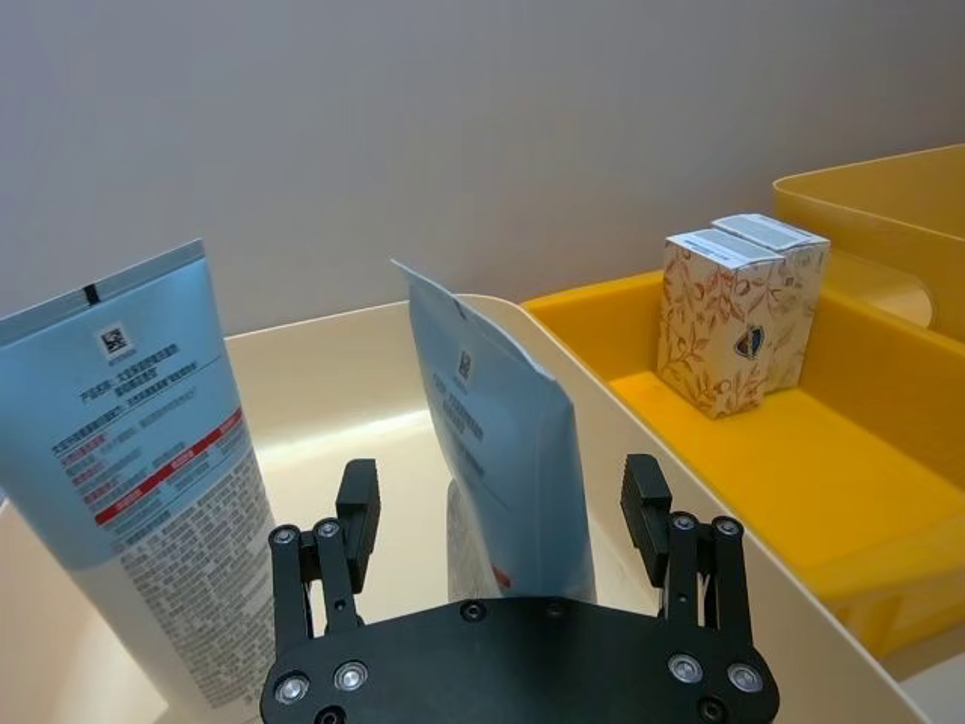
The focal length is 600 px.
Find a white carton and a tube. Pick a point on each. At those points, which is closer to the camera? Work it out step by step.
White carton: at (715, 347), depth: about 34.0 cm
Tube: at (128, 466), depth: about 15.6 cm
Depths: 15.6 < 34.0
Answer: tube
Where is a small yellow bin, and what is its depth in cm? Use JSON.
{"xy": [846, 468], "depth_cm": 31.8}
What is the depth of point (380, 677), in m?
0.109
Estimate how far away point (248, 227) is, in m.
0.327
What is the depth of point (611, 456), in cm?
26.7
